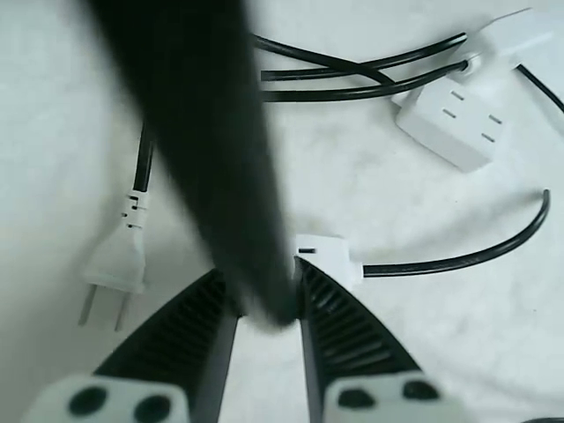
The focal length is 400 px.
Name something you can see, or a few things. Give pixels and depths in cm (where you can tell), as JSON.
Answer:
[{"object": "table", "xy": [53, 106], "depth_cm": 17.8}, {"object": "white two-prong plug", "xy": [115, 262], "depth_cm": 15.8}, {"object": "white outlet block", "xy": [452, 122], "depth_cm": 19.1}, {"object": "black cord", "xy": [143, 163]}]

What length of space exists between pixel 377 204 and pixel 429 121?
0.153 ft

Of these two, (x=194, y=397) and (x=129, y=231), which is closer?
(x=194, y=397)

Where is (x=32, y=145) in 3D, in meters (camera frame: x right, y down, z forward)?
(-0.104, -0.025, 0.171)

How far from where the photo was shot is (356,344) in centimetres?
9.1

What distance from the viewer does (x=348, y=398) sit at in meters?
0.07

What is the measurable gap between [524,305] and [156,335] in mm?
178

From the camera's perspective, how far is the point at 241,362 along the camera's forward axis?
16.2 cm

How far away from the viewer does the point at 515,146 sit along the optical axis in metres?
0.22

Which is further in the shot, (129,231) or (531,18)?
(531,18)

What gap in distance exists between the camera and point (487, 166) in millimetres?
211

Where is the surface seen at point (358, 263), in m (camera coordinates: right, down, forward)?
(0.035, 0.025, 0.173)

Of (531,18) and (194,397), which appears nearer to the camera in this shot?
(194,397)

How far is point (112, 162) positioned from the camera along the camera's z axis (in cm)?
17.6

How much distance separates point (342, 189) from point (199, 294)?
103 mm

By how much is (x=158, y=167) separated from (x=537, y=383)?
19.7 cm

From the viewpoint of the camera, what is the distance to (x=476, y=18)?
24.0 cm

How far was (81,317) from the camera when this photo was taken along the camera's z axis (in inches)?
6.12
